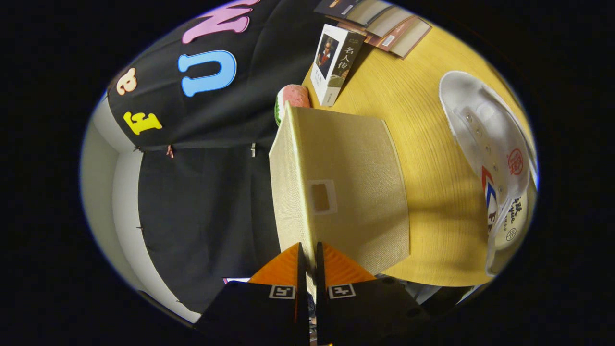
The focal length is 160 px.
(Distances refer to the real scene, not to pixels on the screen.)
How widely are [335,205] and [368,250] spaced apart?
84mm

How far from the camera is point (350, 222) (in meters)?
0.164

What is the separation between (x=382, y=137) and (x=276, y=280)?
24.4 cm

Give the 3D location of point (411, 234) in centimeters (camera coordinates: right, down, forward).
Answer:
(17.3, 11.1, 22.1)

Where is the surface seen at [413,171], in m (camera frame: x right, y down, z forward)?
(0.161, -0.014, 0.214)

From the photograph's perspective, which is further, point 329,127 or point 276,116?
point 276,116

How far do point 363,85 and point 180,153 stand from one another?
1333 millimetres

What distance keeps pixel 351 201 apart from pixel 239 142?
1093 millimetres

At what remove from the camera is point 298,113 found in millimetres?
167

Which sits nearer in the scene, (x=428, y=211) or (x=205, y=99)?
(x=428, y=211)

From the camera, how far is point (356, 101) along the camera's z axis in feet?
1.024

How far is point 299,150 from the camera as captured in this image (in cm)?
15.3

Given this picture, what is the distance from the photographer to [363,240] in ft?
0.550

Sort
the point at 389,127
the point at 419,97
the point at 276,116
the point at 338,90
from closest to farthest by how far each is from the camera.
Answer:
the point at 419,97
the point at 389,127
the point at 338,90
the point at 276,116

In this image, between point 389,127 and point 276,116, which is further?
point 276,116

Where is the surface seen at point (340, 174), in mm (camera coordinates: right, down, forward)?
(32, -6, 172)

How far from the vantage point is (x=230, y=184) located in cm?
97.2

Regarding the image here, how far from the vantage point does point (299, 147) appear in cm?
15.4

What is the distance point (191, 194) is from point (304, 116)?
113.4 cm

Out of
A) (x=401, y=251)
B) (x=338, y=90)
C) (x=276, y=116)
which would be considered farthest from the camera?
(x=276, y=116)

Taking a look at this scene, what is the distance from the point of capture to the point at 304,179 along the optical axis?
149mm

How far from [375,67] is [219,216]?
3.783ft

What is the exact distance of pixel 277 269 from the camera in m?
0.091
